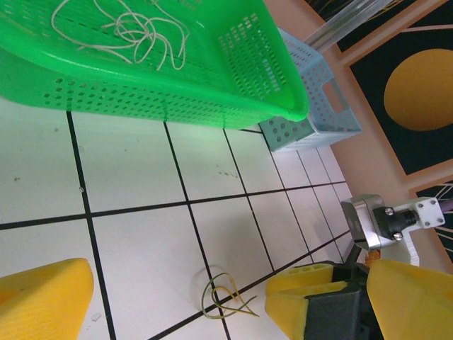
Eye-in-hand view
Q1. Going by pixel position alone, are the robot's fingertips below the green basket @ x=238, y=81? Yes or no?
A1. Yes

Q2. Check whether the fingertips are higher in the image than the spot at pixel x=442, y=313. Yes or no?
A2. Yes

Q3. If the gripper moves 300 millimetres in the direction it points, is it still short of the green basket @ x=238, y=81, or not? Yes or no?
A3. Yes

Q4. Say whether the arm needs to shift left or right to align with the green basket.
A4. Right

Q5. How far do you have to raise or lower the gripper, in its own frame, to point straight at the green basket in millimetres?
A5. Up: 5 millimetres

